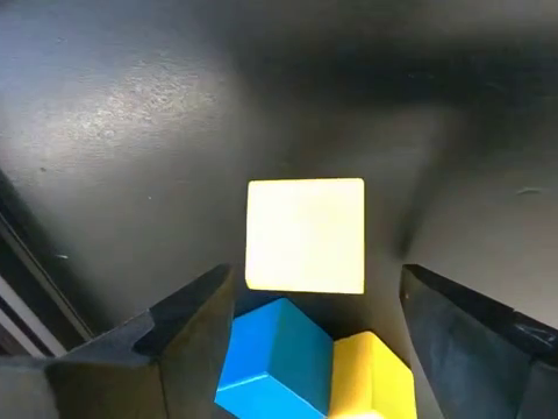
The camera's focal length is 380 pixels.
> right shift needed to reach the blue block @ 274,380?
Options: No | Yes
No
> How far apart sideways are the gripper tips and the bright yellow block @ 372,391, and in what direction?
1.7cm to the right
